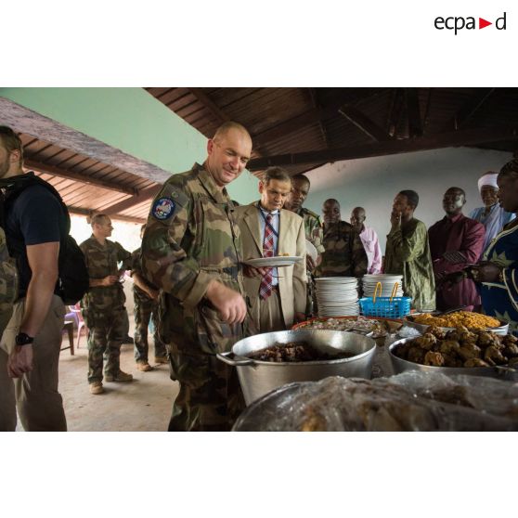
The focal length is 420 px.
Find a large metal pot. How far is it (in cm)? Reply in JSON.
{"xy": [299, 370], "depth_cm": 115.8}
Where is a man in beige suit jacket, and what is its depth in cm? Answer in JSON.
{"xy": [283, 245], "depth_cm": 272.6}
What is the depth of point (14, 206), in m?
1.71
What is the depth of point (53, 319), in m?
1.85
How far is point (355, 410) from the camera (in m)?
1.00
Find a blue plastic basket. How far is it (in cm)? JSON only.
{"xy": [385, 306], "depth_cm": 224.0}
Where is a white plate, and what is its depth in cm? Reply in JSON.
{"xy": [273, 261], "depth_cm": 184.5}
